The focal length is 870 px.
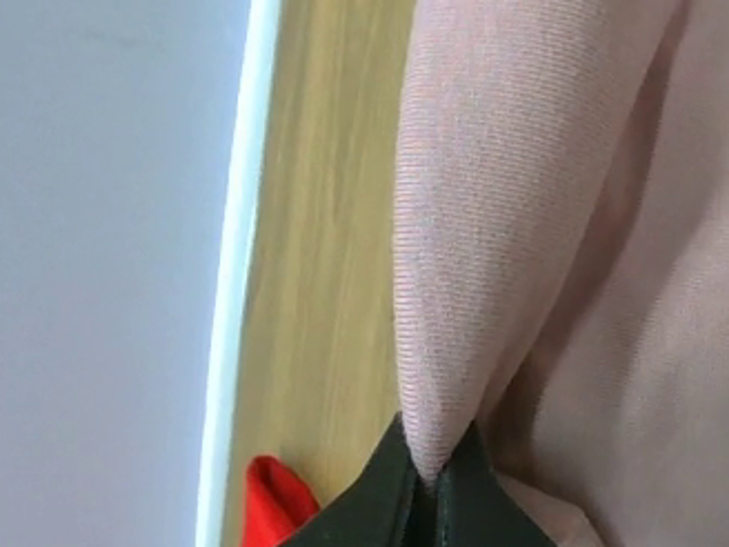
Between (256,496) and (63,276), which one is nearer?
(256,496)

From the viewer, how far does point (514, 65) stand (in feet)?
0.418

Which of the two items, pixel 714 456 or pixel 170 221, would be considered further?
pixel 170 221

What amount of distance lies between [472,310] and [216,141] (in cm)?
35.0

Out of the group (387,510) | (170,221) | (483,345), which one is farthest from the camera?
(170,221)

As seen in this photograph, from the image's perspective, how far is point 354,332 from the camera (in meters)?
0.367

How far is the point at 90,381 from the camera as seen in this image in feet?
1.502

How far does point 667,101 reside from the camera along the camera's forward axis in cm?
18.9

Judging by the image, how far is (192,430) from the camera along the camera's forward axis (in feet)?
1.639

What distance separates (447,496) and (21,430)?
1.280 ft

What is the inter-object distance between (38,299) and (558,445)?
0.309 m

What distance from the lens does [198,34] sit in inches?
17.04

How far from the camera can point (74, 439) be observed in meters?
0.463

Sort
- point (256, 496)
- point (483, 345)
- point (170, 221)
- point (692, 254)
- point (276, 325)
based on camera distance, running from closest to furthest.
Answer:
point (483, 345) → point (692, 254) → point (256, 496) → point (276, 325) → point (170, 221)

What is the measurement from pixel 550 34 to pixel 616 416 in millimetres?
97

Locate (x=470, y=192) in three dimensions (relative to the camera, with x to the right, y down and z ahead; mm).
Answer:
(15, -11, 123)

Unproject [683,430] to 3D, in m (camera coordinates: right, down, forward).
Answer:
(0.072, 0.035, 0.187)

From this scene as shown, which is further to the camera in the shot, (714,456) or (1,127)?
(1,127)

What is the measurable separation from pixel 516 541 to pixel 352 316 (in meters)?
0.282

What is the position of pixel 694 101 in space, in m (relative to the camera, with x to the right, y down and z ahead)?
(0.072, -0.038, 0.186)

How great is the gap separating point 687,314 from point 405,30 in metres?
0.187

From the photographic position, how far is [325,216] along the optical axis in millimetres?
383

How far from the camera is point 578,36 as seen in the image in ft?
0.430
